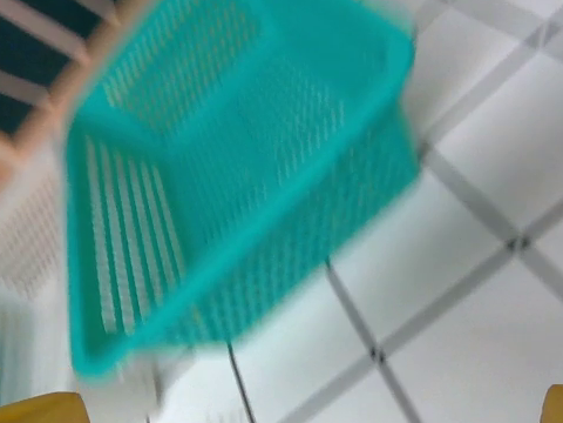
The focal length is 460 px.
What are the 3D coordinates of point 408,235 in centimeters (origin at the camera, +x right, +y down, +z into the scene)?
(7.9, 1.5, 28.3)

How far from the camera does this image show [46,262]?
583 mm

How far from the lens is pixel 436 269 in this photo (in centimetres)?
26.0

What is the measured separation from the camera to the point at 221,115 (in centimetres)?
49.0

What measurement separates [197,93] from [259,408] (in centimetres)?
35.0

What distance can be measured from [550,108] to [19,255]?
574 millimetres

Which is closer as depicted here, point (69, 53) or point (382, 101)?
point (382, 101)

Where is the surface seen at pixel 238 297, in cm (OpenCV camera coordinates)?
(-2.6, 5.2, 27.9)

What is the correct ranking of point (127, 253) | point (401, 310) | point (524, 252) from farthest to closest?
point (127, 253)
point (401, 310)
point (524, 252)

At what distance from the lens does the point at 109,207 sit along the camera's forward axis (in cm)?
40.4

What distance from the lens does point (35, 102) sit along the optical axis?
550mm

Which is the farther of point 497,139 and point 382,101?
point 497,139

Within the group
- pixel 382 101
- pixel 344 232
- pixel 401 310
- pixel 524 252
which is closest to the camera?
pixel 382 101

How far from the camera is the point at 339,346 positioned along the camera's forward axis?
0.918 ft

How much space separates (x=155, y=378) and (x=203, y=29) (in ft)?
1.121

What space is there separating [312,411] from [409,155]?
0.163 metres

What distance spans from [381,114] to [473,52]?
14.4cm

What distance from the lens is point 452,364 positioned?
231mm

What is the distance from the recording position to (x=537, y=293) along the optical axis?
0.220 metres

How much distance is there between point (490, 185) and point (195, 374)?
9.82 inches

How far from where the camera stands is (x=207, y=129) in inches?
19.52

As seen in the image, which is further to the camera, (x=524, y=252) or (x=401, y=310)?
(x=401, y=310)

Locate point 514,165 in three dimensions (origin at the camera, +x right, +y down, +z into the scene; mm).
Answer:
(132, -26, 258)
